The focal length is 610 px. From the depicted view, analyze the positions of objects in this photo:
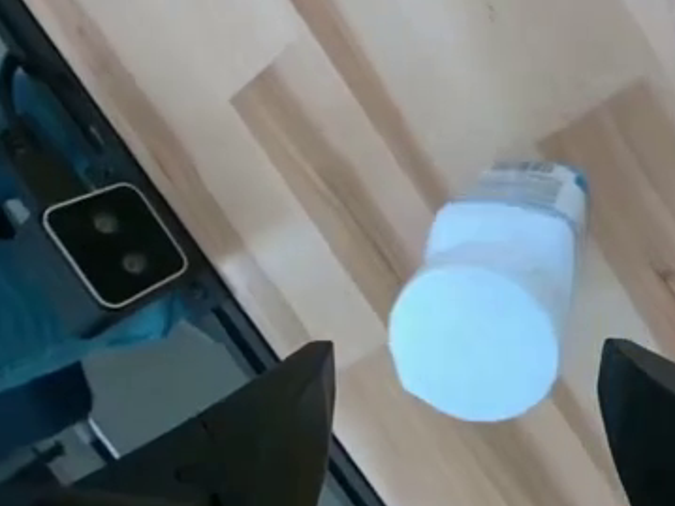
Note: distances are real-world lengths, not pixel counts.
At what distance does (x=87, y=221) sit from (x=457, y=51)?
0.145m

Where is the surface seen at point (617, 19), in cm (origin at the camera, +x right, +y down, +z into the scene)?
(8.1, -6.8, 16.8)

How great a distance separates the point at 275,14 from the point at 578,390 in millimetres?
172

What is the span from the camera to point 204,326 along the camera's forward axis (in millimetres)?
281

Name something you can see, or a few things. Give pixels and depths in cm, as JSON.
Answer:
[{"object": "lone bottle", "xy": [486, 305], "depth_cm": 12.7}]

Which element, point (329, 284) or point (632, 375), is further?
point (329, 284)

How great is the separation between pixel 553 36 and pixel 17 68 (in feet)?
0.715

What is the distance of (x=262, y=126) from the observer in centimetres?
23.4

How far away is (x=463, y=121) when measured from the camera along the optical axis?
19.9 centimetres

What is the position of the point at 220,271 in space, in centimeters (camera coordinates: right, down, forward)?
(-4.8, 0.8, 26.7)

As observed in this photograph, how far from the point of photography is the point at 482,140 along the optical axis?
0.198m

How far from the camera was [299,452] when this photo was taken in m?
0.082

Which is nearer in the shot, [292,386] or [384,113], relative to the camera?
[292,386]

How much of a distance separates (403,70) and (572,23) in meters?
0.056

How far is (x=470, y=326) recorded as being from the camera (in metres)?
0.130

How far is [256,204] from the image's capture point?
247mm

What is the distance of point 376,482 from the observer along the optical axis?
0.272 m

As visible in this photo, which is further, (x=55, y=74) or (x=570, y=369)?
(x=55, y=74)
